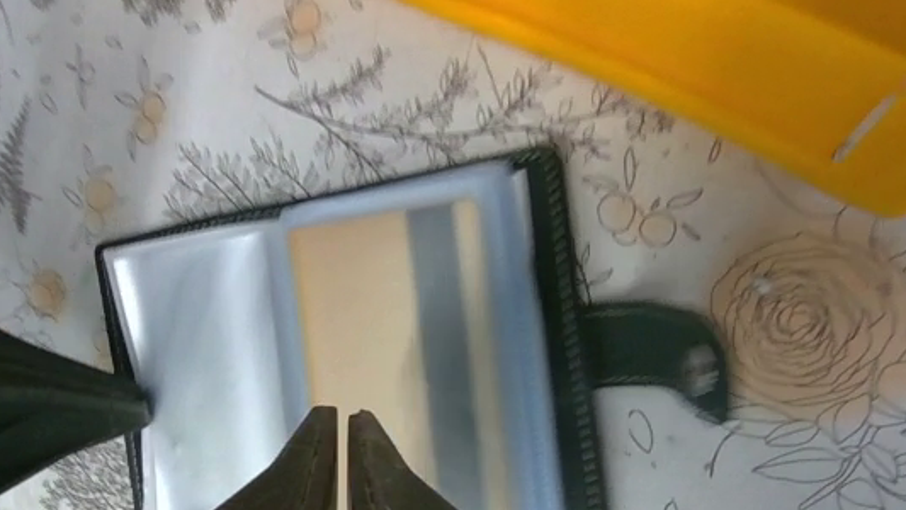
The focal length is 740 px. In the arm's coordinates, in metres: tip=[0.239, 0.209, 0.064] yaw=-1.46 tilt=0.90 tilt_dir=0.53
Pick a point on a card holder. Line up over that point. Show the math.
Card holder: pixel (385, 300)
Spot straight below the gripper: (446, 383)
Gap right in the picture ≈ -0.019 m
Gap up in the picture ≈ 0.023 m
Picture right, in the arm's axes = (cos(yaw), sin(yaw)) = (cos(-1.46), sin(-1.46)) = (0.111, -0.994)
Picture up, in the arm's axes = (-sin(yaw), cos(yaw)) = (0.994, 0.111)
Move = gap right × picture right + gap up × picture up = -0.019 × (0.111, -0.994) + 0.023 × (0.994, 0.111) = (0.021, 0.021) m
Goal = tip + move = (0.239, 0.209) + (0.021, 0.021) = (0.260, 0.230) m
Length of the move = √(0.021² + 0.021²) = 0.030 m
Lined up before the move (within 0.02 m)? 0.030 ≥ 0.02, so no
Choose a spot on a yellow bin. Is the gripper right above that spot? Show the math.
Yellow bin: pixel (845, 38)
Spot straight below the gripper: (446, 383)
Gap right in the picture ≈ 0.086 m
Gap up in the picture ≈ 0.071 m
Picture right, in the arm's axes = (cos(yaw), sin(yaw)) = (cos(-1.46), sin(-1.46)) = (0.111, -0.994)
Picture up, in the arm's axes = (-sin(yaw), cos(yaw)) = (0.994, 0.111)
Move = gap right × picture right + gap up × picture up = 0.086 × (0.111, -0.994) + 0.071 × (0.994, 0.111) = (0.080, -0.078) m
Goal = tip + move = (0.239, 0.209) + (0.080, -0.078) = (0.319, 0.131) m
Length of the move = √(0.080² + (-0.078)²) = 0.112 m
Lined up (within 0.02 m)? 0.112 ≥ 0.02, so no
